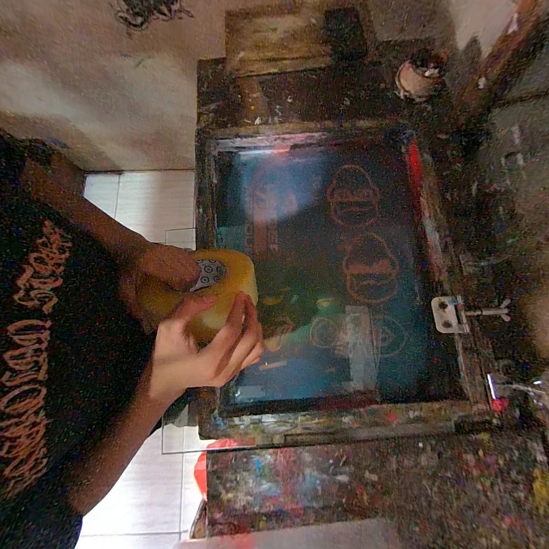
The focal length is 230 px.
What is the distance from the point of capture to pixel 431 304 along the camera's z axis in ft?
1.295

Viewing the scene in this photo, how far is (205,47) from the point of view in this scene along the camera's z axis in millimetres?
657

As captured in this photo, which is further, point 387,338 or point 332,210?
point 332,210

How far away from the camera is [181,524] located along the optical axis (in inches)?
33.38

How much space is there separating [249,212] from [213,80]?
0.362 m

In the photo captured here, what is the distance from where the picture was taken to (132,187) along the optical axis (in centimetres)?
116.0

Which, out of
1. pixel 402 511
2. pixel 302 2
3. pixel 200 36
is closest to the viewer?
pixel 402 511

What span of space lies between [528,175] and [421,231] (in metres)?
0.168

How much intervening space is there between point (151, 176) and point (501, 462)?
1490 millimetres

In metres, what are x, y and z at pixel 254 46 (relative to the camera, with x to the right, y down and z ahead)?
(-0.046, -0.534, 0.542)

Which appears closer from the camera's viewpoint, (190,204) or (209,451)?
(209,451)

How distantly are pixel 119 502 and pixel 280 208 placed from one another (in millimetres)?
1244

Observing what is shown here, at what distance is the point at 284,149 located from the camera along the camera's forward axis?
477 mm

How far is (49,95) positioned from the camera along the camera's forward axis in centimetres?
83.6

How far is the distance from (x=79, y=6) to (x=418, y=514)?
1.332 m

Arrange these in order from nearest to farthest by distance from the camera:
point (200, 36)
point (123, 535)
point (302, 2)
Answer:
point (302, 2), point (200, 36), point (123, 535)

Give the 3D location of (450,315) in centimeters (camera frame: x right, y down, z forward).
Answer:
(28.9, 6.8, 38.0)

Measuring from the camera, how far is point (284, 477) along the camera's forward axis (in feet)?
1.245

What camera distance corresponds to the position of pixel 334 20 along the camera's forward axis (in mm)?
518

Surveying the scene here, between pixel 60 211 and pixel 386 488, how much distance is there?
624mm

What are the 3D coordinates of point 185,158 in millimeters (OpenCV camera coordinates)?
(-424, -551, 1097)

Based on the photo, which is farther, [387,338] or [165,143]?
[165,143]

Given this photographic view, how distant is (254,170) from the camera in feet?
1.571
